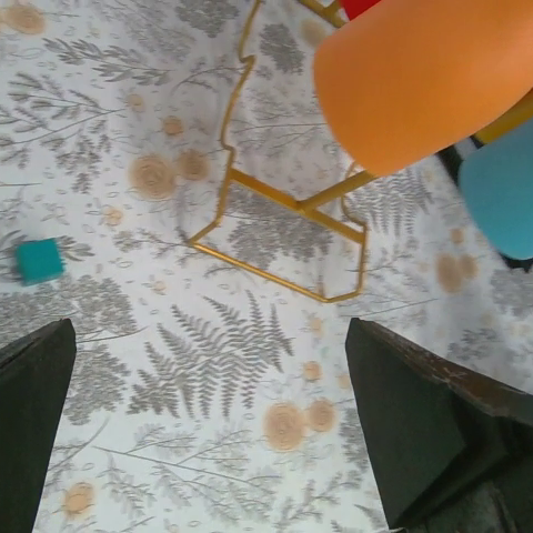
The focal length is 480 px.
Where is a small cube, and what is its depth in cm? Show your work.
Location: (39, 261)
Endpoints: (16, 267), (61, 254)
Span in pixels = sqrt((61 - 16)^2 + (267 - 254)^2) = 47 px
Actual span: about 3.0 cm
Depth = focal length * actual span / span in pixels = 480 * 3.0 / 47 = 30.6 cm
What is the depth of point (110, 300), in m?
0.360
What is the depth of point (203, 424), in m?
0.372
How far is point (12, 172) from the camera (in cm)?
34.7
